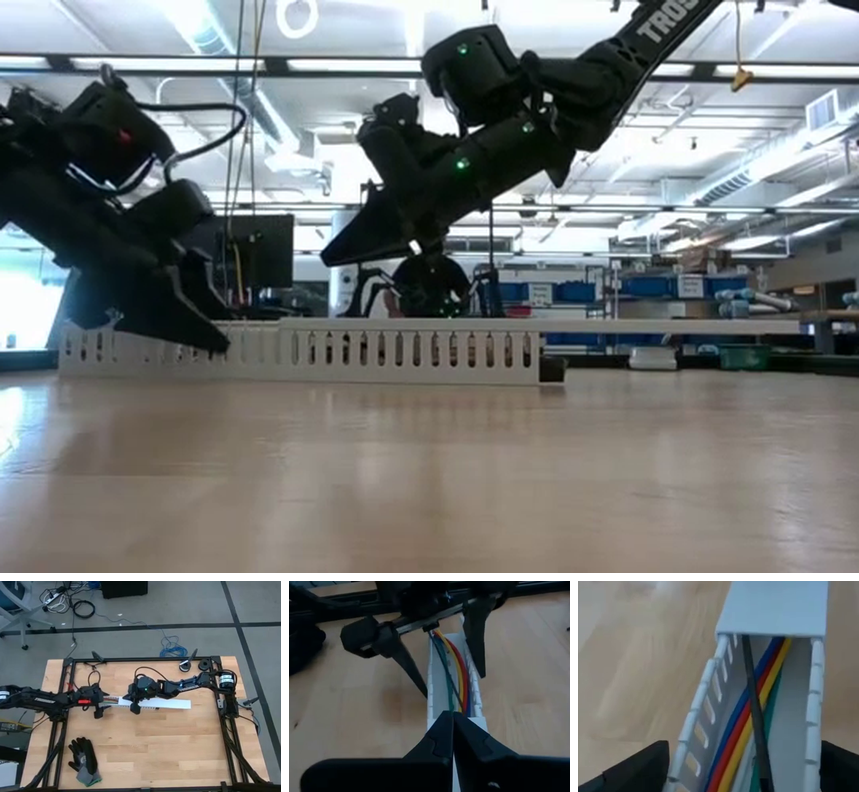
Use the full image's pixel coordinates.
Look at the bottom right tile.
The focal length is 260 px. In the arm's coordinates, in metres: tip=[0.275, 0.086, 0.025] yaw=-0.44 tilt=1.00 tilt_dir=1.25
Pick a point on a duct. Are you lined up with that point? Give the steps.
Duct: at (774, 601)
Spot straight below the gripper: (746, 759)
Gap right in the image ~ 0.021 m
Gap up in the image ~ 0.067 m
Image right, in the arm's axes = (cos(yaw), sin(yaw)) = (cos(-0.44), sin(-0.44)) = (0.905, -0.426)
Image up, in the arm's axes = (-sin(yaw), cos(yaw)) = (0.426, 0.905)
Move = gap right * image right + gap up * image up = 0.021 * (0.905, -0.426) + 0.067 * (0.426, 0.905) = (0.048, 0.052) m
Target = tip + move = (0.275, 0.086) + (0.048, 0.052) = (0.323, 0.138) m
Length of the move = sqrt(0.048**2 + 0.052**2) = 0.071 m
Lined up (within 0.02 m)? 0.071 >= 0.02, so no
